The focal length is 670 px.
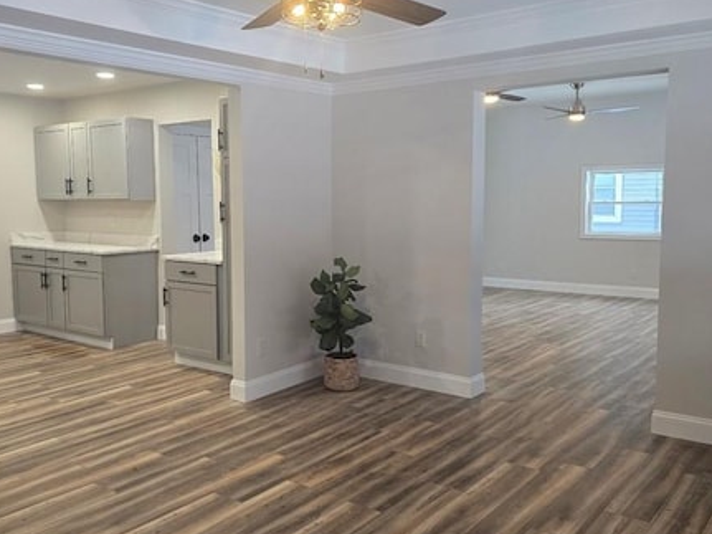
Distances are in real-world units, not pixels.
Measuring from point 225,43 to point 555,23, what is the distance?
77.0 inches

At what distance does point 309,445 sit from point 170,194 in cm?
362

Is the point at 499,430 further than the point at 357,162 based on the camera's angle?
No

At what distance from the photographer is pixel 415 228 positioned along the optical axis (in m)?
5.15

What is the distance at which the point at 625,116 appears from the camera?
9440 mm

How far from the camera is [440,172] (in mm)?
4998

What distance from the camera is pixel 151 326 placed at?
6709 millimetres

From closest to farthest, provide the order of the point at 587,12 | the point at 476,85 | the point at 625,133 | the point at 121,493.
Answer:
the point at 121,493, the point at 587,12, the point at 476,85, the point at 625,133

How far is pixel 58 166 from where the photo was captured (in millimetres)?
7112

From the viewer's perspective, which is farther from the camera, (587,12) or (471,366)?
(471,366)

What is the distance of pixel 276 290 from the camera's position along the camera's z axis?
508cm

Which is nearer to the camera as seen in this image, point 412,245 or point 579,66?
point 579,66

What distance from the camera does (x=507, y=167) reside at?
1055 cm

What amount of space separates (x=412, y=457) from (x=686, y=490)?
138cm

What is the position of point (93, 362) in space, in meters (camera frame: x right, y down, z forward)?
(-2.34, 0.85, 5.84)

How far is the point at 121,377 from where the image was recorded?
17.6ft

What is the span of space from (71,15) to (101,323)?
3680 millimetres

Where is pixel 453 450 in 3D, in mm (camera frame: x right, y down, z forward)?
(564, 1072, 3986)

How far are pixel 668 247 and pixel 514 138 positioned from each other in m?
6.54

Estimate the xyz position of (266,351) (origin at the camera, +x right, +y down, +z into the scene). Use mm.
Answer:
(-671, 632, 5011)

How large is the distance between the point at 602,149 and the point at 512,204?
58.9 inches

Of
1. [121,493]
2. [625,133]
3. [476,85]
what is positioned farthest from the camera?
[625,133]

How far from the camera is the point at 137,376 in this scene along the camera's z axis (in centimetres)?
542
